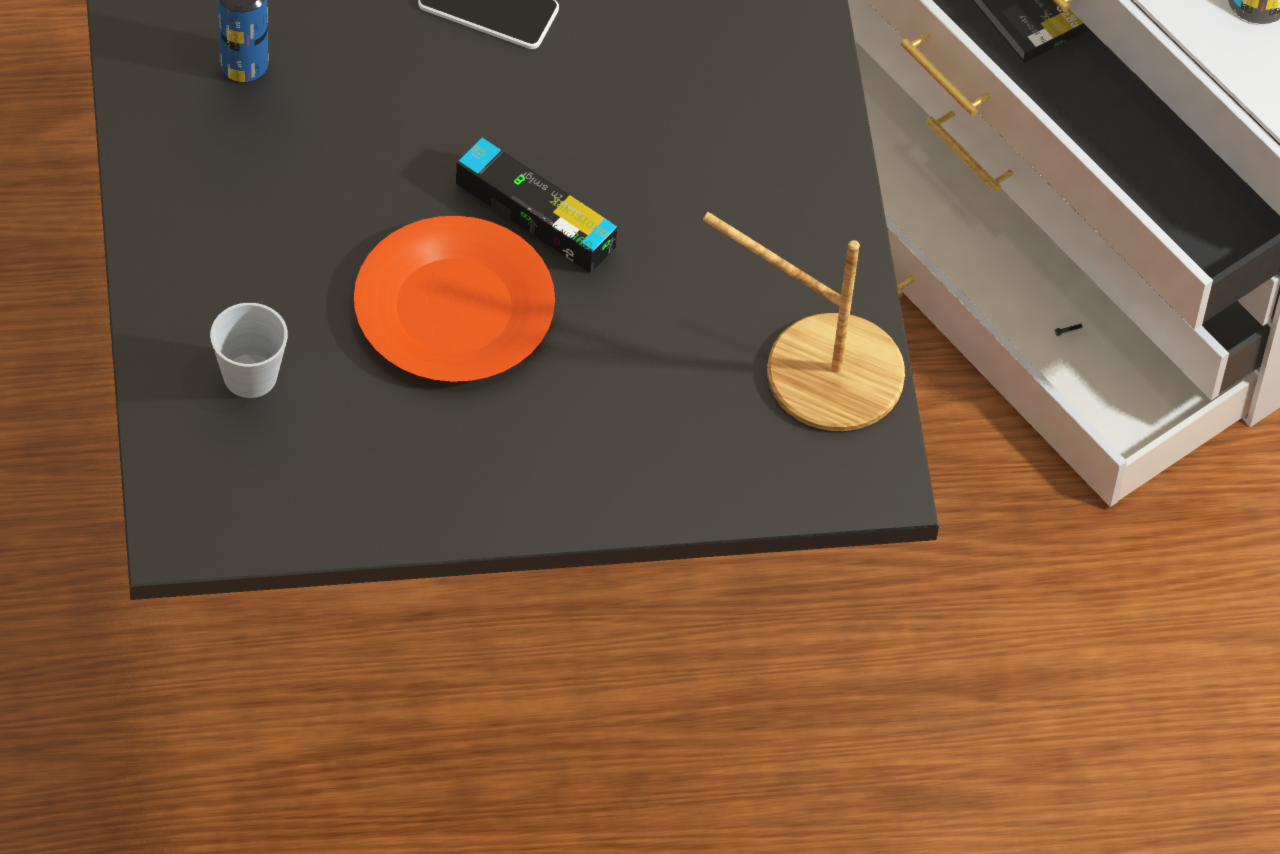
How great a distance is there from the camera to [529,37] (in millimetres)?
5745

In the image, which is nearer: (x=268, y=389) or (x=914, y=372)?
(x=268, y=389)

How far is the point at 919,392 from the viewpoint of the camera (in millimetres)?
6463

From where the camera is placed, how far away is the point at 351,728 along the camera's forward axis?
616.4 cm

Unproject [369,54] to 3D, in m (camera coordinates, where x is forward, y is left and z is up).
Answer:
(5.733, 0.297, 0.410)

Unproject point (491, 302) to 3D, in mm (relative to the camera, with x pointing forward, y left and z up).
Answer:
(5555, 158, 133)

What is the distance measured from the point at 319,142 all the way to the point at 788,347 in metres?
0.570

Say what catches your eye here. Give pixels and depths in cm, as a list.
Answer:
- cup (249, 347): 549.7 cm
- plate (454, 298): 555.5 cm

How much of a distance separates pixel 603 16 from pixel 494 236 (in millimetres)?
334

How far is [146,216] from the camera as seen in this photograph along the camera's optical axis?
220.47 inches

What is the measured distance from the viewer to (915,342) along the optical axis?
650.4cm

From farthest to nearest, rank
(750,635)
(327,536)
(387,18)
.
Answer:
(750,635)
(387,18)
(327,536)

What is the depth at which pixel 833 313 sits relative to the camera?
5.556 metres

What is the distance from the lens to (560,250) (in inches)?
220.22

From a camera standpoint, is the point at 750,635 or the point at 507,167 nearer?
the point at 507,167

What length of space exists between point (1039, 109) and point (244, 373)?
1214 mm

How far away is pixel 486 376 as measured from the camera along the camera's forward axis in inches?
215.95

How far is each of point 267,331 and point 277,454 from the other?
0.133 meters
